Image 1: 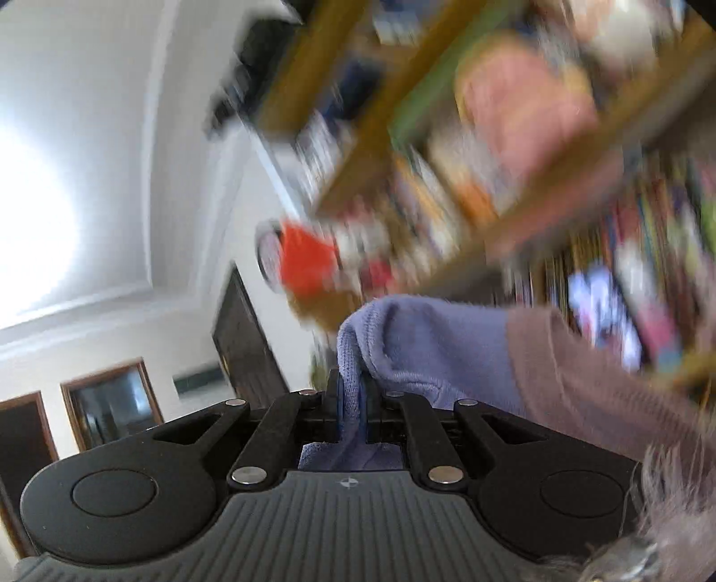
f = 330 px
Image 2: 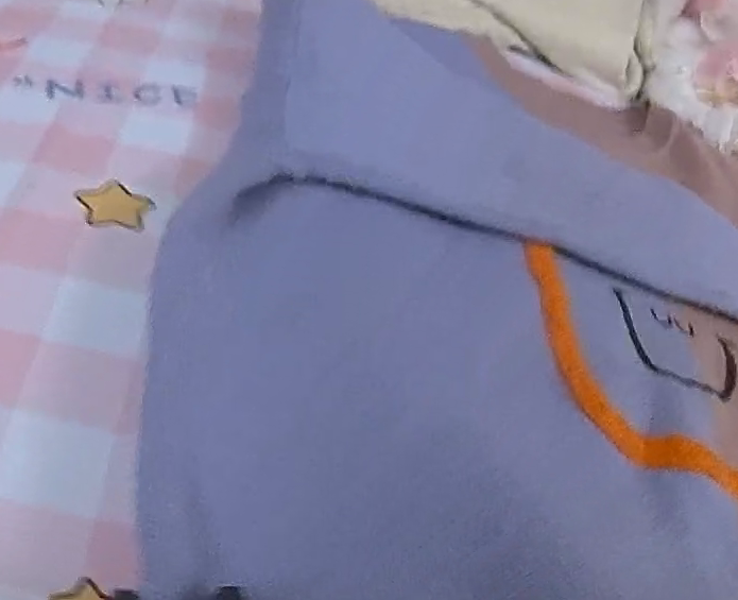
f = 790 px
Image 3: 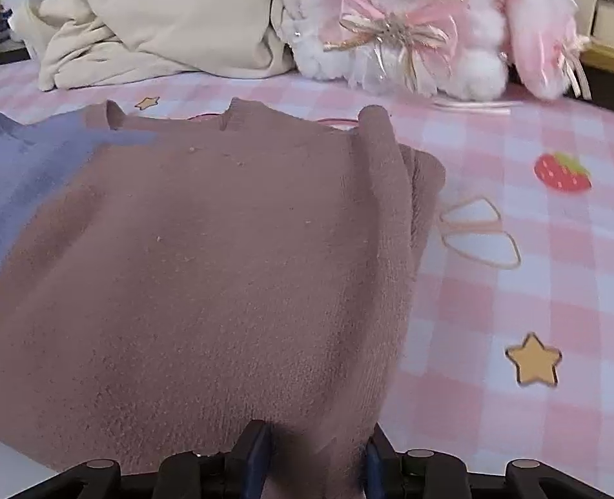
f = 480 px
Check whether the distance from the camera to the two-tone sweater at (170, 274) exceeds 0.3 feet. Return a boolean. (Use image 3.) True
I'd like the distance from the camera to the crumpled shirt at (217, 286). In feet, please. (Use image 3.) Roughly 0.6 feet.
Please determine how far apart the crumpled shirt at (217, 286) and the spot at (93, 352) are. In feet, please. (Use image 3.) It's about 0.2 feet.
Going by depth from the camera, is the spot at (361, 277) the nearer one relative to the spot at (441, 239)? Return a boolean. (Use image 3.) True
